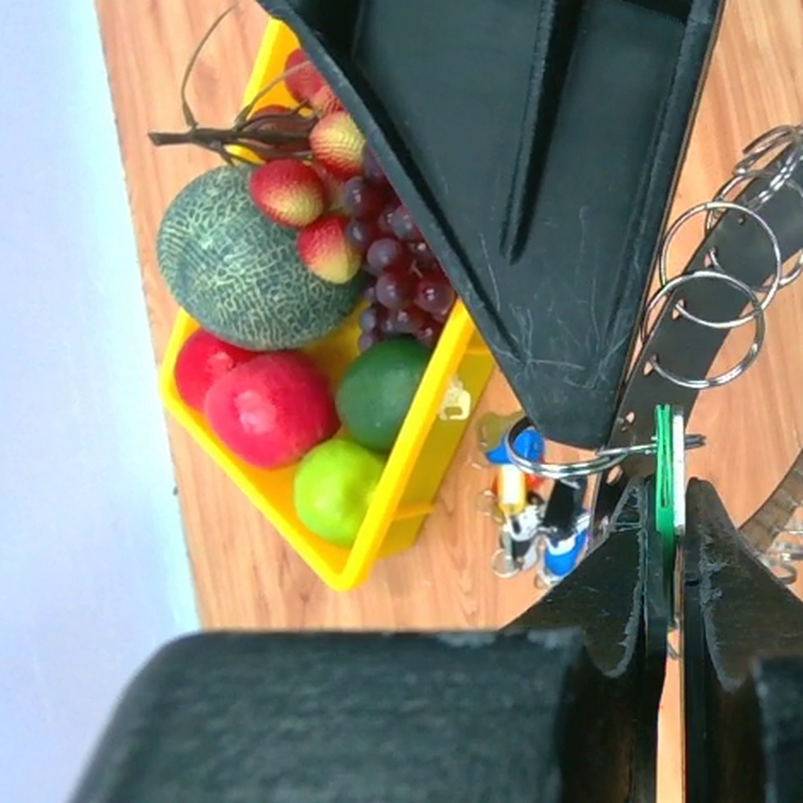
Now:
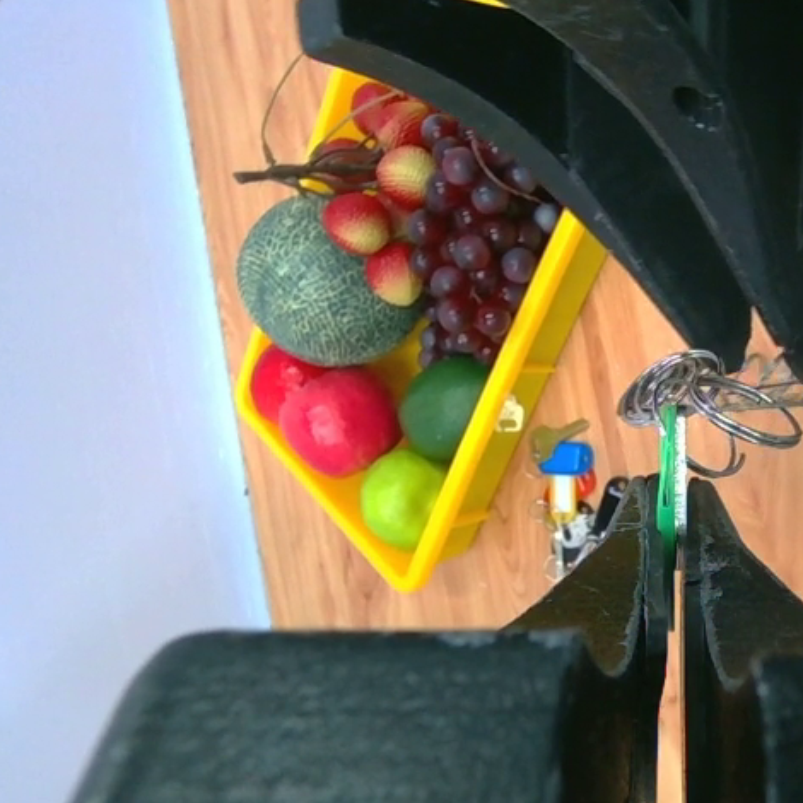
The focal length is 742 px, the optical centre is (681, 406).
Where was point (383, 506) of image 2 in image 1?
[318, 499]
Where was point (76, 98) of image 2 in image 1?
out of view
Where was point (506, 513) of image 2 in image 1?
[452, 506]
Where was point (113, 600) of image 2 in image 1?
[20, 608]
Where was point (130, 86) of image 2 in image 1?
[46, 55]
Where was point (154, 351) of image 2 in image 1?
[72, 339]
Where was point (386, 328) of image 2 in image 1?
[322, 309]
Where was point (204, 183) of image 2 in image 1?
[129, 161]
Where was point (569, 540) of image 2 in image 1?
[519, 533]
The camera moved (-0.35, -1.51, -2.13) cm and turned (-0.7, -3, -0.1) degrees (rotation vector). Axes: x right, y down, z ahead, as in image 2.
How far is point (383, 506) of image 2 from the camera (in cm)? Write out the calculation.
Same point in image 1: (318, 499)
Lens distortion: small
Corrected for the turn = (318, 499) rotated by (0.7, 3, 0.1) degrees = (365, 487)
Disparity in y = 487 − 506 = -19 px
Pixels from centre = 487 − 406 = 81 px
Depth = (focal length × move down − pixels from centre × move ahead) ÷ disparity = (742 × (-1.51) − 81 × (-2.13)) ÷ (-19) = (-1120.42 − (-172.53)) ÷ (-19) = -947.89 ÷ (-19) = 49.9 cm
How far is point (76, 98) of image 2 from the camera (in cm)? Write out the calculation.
Same point in image 1: out of view, so can't triangulate
Estimated depth ≈ 66.5 cm
